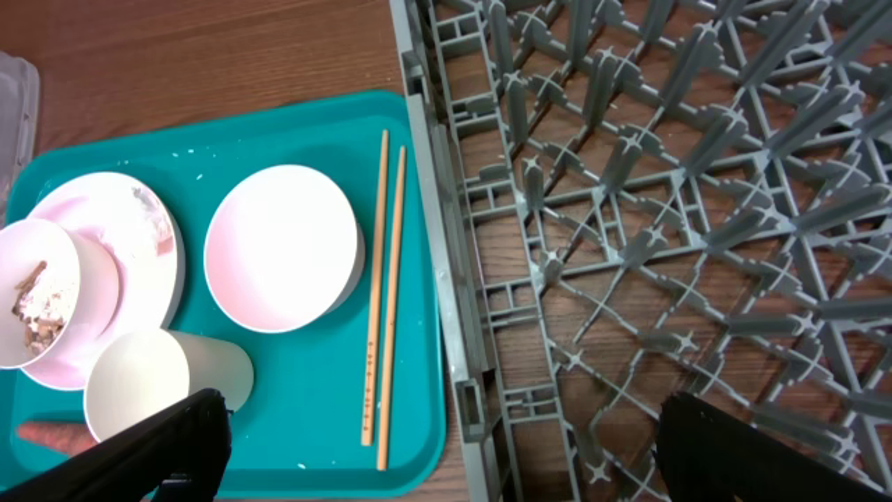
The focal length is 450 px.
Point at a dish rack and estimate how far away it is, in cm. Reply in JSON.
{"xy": [651, 137], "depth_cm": 29.2}
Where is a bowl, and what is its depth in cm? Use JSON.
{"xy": [283, 243], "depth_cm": 35.9}
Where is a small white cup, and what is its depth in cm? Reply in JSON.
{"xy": [159, 363], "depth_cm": 28.4}
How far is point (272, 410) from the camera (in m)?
0.348
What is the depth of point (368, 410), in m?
0.327
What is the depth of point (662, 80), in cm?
32.7
